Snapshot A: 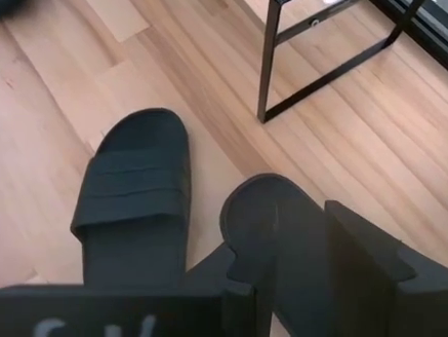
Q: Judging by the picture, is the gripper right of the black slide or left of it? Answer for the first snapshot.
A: right
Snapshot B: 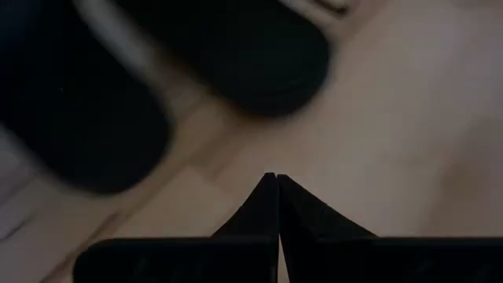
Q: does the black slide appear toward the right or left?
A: left
